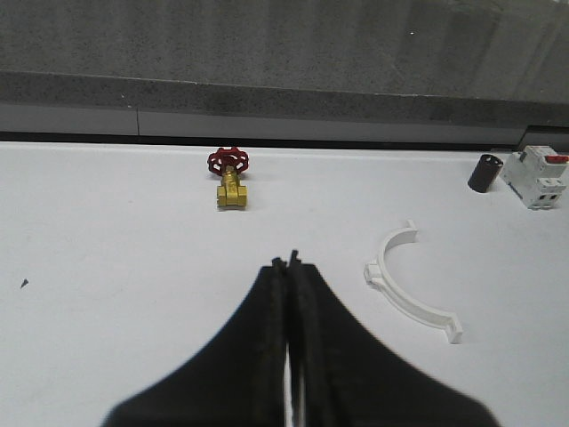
The longest measurement of the dark cylinder @ x=489, y=166 is around 5.3 centimeters.
The dark cylinder @ x=489, y=166 is approximately 2.8 centimeters in width.
The distance between the lens and the dark cylinder @ x=489, y=166 is 58.5 centimeters.
